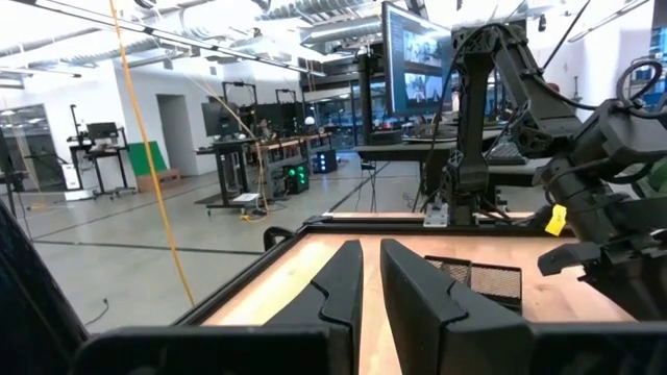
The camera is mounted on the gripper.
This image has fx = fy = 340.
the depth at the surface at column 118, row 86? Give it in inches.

220.2 inches.

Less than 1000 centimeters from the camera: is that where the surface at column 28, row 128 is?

yes

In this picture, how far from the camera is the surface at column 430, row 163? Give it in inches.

Approximately 48.8 inches.

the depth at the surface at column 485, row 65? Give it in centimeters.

It's 60.8 centimeters away.

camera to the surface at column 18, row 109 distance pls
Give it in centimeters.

The depth is 539.7 centimeters.

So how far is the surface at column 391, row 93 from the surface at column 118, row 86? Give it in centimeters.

Approximately 601.0 centimeters.

